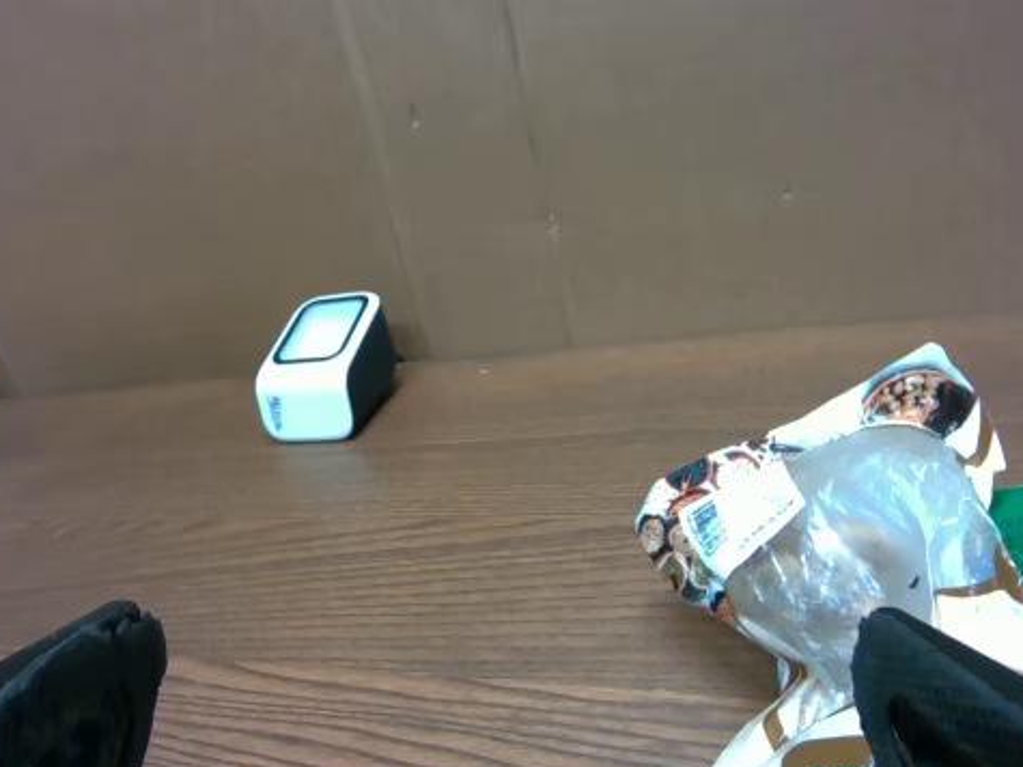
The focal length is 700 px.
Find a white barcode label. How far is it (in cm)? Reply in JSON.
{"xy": [735, 518], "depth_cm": 27.5}
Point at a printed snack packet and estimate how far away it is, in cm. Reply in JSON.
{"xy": [821, 524], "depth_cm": 24.9}
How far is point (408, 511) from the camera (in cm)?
46.9
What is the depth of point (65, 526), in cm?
54.6
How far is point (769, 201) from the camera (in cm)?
55.6
